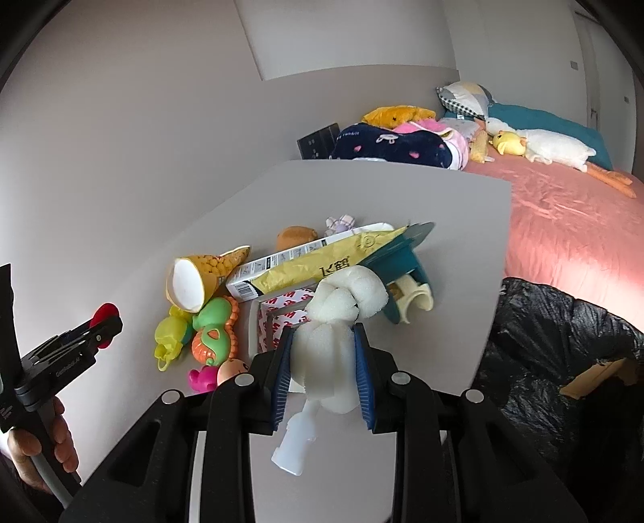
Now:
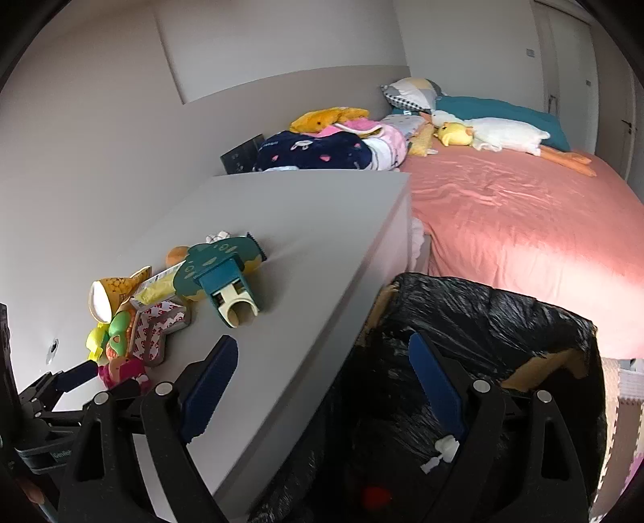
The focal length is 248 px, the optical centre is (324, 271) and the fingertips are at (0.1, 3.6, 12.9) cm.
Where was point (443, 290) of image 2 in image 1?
[540, 296]
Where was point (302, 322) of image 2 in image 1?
[473, 320]
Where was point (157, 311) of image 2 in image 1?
[284, 301]
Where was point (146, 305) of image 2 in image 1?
[267, 292]
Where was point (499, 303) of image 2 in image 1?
[580, 312]
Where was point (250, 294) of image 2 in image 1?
[429, 287]
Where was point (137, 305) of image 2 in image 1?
[244, 292]
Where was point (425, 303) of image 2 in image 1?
[522, 308]
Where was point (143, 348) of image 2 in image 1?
[265, 347]
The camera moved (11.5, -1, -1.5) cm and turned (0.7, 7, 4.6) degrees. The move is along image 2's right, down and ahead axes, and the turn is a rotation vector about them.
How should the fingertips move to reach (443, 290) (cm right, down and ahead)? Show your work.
Same point in image 1: (540, 296)
Lens distortion: too large to triangulate
Depth by eye ≈ 29.4 cm
Right of the camera ≈ 15.5 cm
Down from the camera ≈ 2.4 cm
From the fingertips = (right, down, depth) - fingertips = (15.5, 2.4, 29.4) - (0.1, 3.6, 12.9) = (15.4, -1.2, 16.5) cm
Between the fingers? no
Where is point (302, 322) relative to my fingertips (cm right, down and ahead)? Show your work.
Same point in image 1: (473, 320)
Lens distortion: too large to triangulate
Depth by eye ≈ 19.5 cm
Right of the camera = (x - centre x) · depth / focal length = (302 - 324) · 19.5 / 248 = -1.7 cm
Down from the camera = (y - centre y) · depth / focal length = (322 - 271) · 19.5 / 248 = 4.0 cm
From the fingertips = (right, down, depth) - fingertips = (-1.7, 4.0, 19.5) - (0.1, 3.6, 12.9) = (-1.8, 0.4, 6.6) cm
Between the fingers? no
